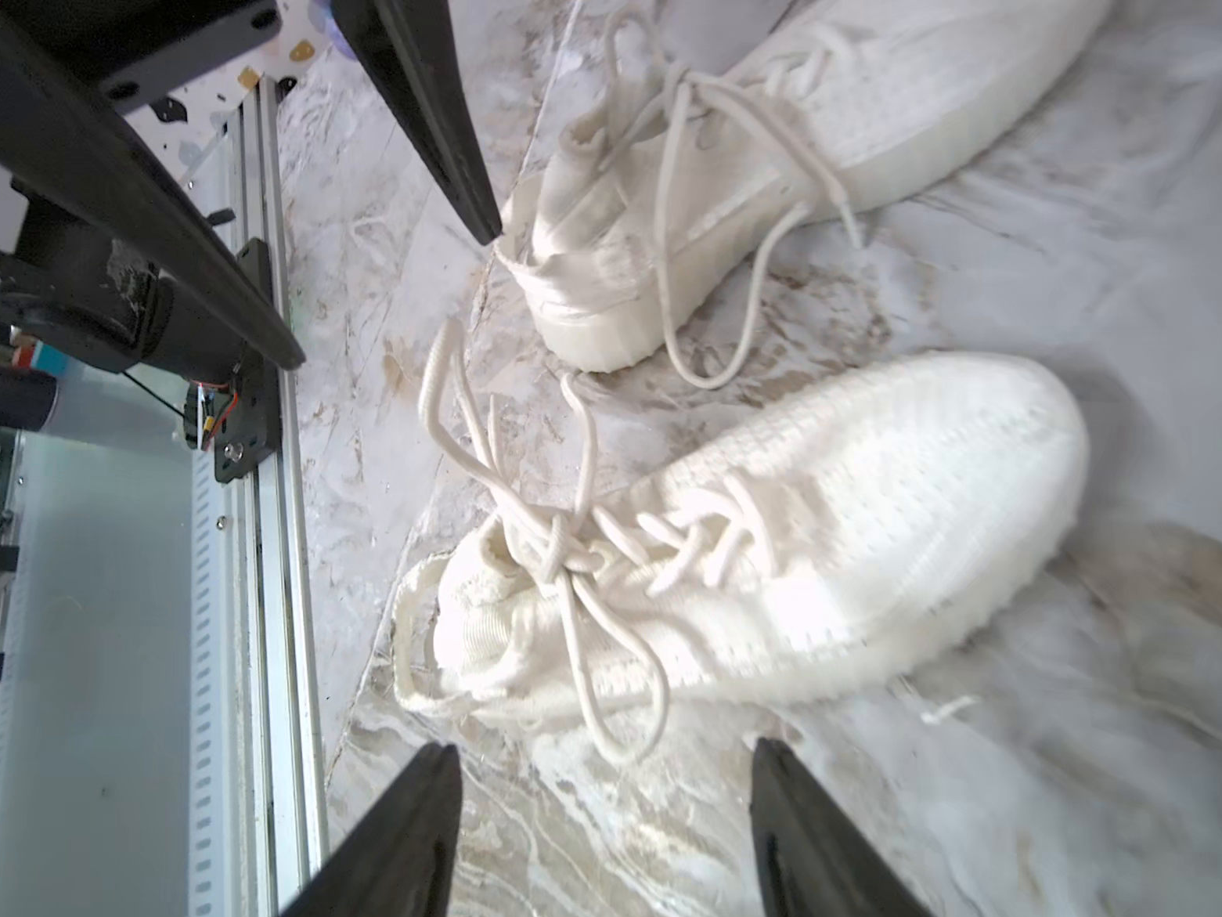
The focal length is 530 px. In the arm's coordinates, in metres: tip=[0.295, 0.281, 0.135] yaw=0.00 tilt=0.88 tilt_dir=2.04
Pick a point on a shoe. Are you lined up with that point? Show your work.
Shoe: pixel (822, 550)
Spot straight below the gripper: (745, 709)
Error right in the picture ≈ 0.031 m
Error up in the picture ≈ 0.046 m
Picture right, in the arm's axes = (cos(yaw), sin(yaw)) = (cos(0.00), sin(0.00)) = (1.000, 0.000)
Picture up, in the arm's axes = (-sin(yaw), cos(yaw)) = (0.000, 1.000)
Move = error right · picture right + error up · picture up = 0.031 · (1.000, 0.000) + 0.046 · (0.000, 1.000) = (0.031, 0.046) m
Target = tip + move = (0.295, 0.281) + (0.031, 0.046) = (0.326, 0.327) m
Length of the move = √(0.031² + 0.046²) = 0.055 m
Lined up (within 0.02 m)? 0.055 ≥ 0.02, so no
